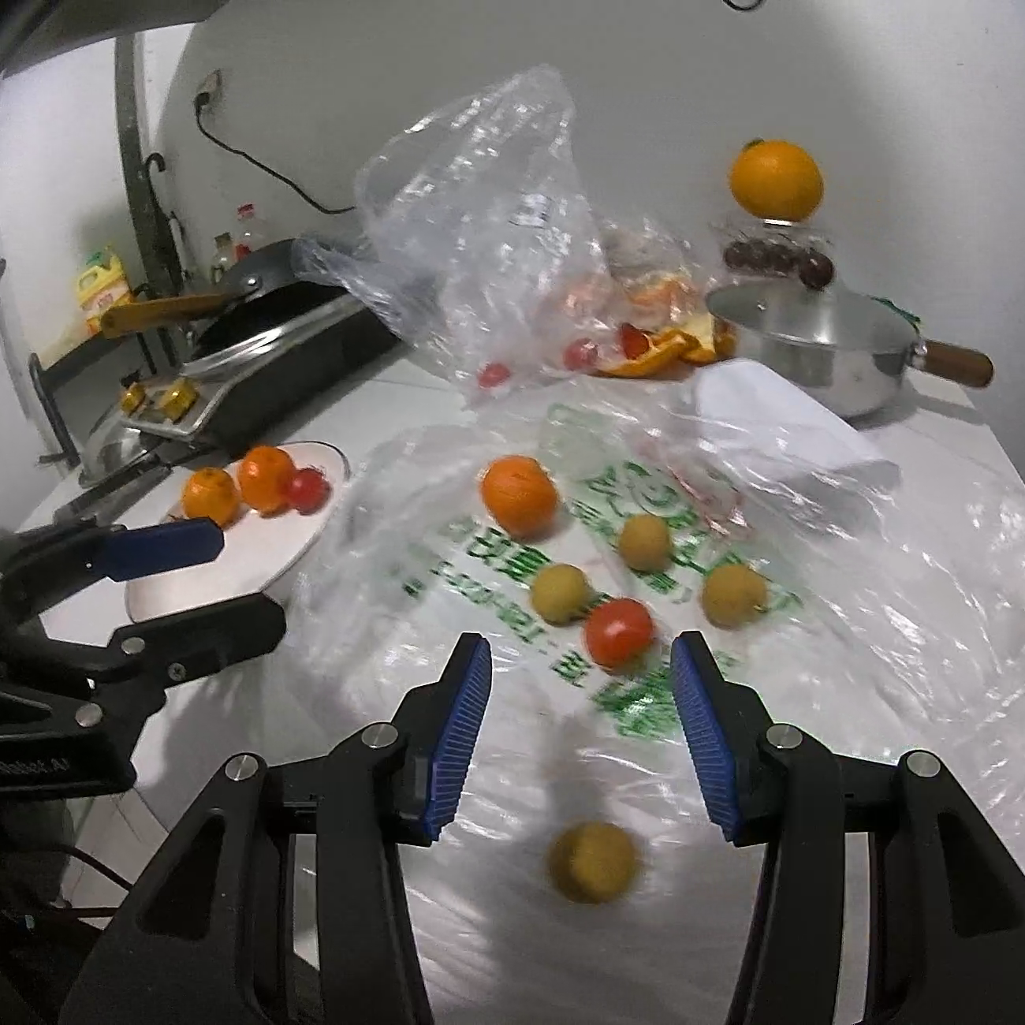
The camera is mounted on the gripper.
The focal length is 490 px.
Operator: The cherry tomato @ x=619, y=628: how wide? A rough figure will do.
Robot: 1 inch.
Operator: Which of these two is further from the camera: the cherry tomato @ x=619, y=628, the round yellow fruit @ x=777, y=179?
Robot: The round yellow fruit.
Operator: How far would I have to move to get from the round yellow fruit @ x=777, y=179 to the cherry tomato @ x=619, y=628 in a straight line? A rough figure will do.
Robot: 17 inches.
